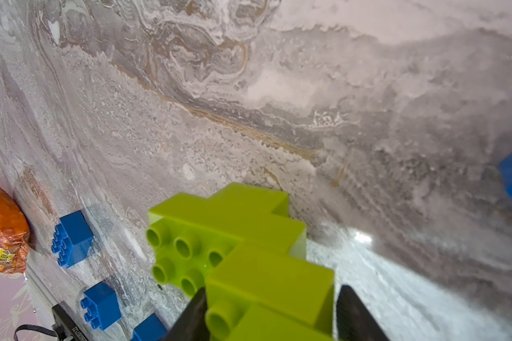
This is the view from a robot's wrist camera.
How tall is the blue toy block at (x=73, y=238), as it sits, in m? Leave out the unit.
0.023
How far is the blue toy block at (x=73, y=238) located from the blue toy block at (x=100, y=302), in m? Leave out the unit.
0.067
